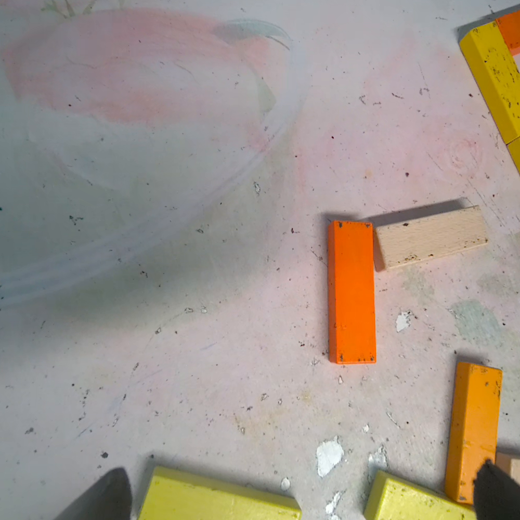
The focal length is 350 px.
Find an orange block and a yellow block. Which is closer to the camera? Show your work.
Orange block: pixel (349, 235), depth ≈ 23.3 cm
Yellow block: pixel (196, 510), depth ≈ 19.5 cm
Depths: 19.5 < 23.3
Answer: yellow block
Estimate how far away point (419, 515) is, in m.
0.224
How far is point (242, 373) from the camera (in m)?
0.221
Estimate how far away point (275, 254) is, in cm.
23.4
